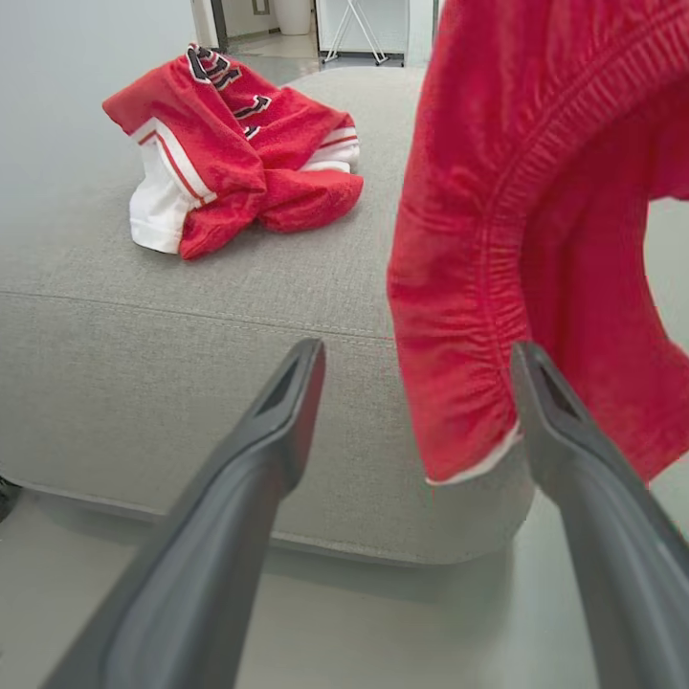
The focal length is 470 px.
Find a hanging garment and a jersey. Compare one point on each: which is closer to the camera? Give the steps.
Hanging garment: at (556, 231), depth ≈ 18.3 cm
Jersey: at (226, 152), depth ≈ 33.3 cm
Compare the depths: 18.3 < 33.3
Answer: hanging garment
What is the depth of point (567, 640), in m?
0.450
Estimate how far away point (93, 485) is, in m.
0.418
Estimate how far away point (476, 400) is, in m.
0.173
